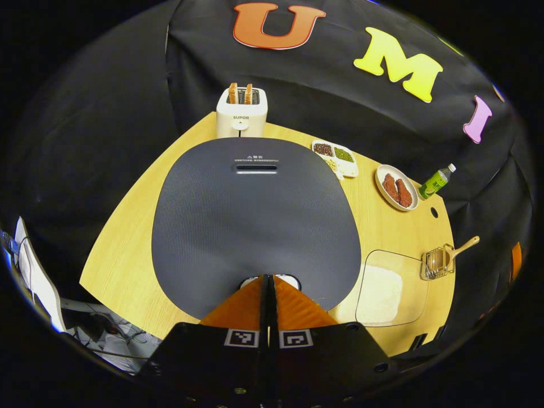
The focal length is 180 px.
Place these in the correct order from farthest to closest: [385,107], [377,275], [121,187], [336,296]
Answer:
[121,187], [385,107], [377,275], [336,296]

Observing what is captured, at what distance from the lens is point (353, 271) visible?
0.473 feet

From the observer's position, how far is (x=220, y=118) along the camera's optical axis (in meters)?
0.344

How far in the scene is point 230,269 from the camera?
13.2 centimetres

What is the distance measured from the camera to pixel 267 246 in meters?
0.146

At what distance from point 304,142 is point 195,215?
494 mm

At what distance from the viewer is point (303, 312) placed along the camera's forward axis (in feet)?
0.279

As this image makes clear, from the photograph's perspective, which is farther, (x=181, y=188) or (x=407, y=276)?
(x=407, y=276)

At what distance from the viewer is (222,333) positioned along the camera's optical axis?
0.059 meters

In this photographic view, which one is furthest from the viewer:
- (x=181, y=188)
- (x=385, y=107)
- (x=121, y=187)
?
(x=121, y=187)

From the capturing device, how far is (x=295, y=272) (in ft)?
0.451

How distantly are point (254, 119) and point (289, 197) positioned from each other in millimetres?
271

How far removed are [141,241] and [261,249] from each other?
28.5 centimetres

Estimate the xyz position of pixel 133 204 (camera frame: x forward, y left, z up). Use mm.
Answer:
(319, 311, 1)

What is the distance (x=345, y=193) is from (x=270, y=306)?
41.1 centimetres

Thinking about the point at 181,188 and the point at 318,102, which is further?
the point at 318,102

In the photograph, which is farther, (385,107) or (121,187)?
(121,187)

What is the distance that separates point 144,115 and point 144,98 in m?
0.087

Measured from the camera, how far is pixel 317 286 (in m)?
0.133

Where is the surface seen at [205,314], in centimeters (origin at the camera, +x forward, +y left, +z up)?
(10.8, 5.1, -9.6)

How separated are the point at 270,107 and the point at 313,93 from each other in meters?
0.171

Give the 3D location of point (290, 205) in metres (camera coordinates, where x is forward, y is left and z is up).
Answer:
(0.169, -0.018, -0.002)

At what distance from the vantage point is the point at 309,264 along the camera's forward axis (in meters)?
0.142
